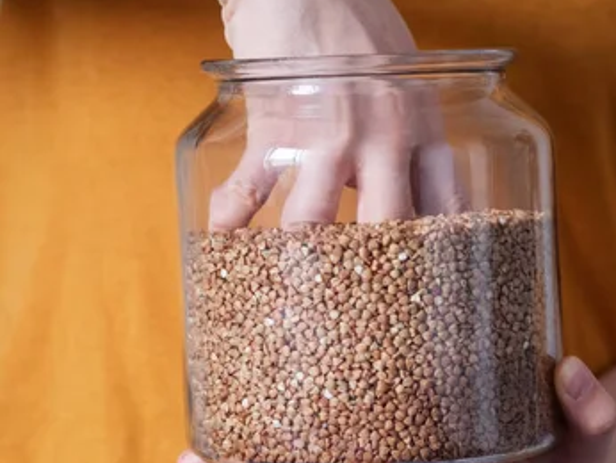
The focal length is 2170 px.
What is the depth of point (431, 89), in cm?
88.7
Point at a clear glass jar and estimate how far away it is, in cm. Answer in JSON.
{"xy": [367, 264], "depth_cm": 84.5}
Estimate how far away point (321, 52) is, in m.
0.863
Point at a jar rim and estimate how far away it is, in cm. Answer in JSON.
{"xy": [362, 66], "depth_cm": 84.9}
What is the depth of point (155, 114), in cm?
101.0
